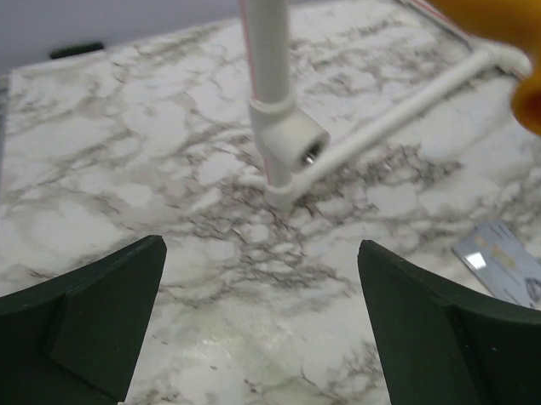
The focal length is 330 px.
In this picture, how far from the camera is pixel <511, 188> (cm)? 37.7 cm
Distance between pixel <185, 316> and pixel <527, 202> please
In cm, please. 39.3 cm
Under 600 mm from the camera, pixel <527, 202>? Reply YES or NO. YES
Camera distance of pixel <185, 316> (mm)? 334 mm
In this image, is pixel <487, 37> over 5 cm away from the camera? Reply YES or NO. YES
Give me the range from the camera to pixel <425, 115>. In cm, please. 42.5 cm
